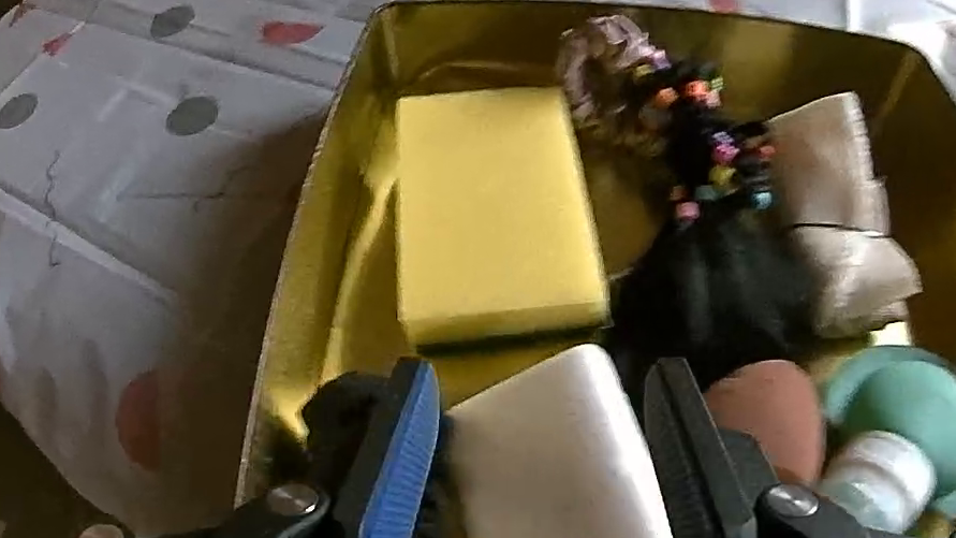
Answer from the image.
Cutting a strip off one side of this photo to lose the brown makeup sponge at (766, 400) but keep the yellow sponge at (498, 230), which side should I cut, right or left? right
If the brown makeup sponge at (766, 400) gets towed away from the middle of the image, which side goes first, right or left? right
